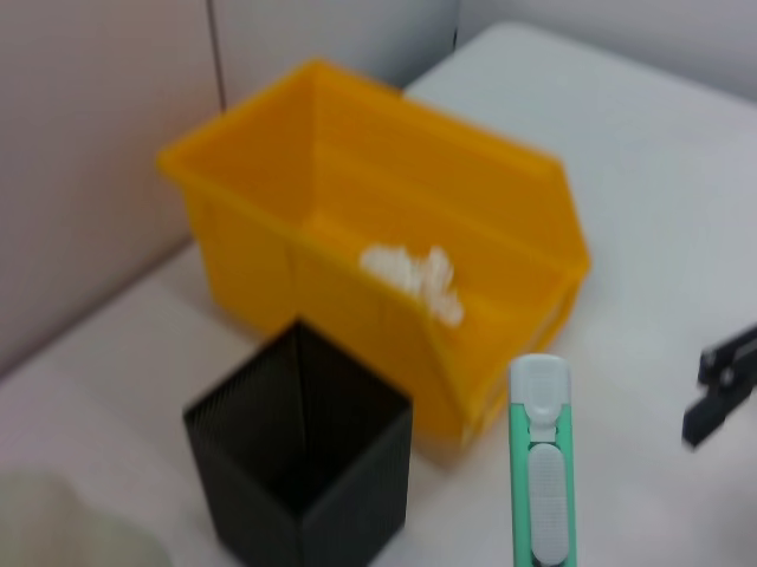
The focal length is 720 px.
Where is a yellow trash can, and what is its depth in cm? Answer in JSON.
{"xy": [390, 236], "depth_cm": 49.7}
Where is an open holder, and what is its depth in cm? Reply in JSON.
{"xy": [302, 458], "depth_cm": 40.0}
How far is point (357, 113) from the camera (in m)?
0.455
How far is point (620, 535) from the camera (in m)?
0.378
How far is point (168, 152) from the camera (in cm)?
39.9
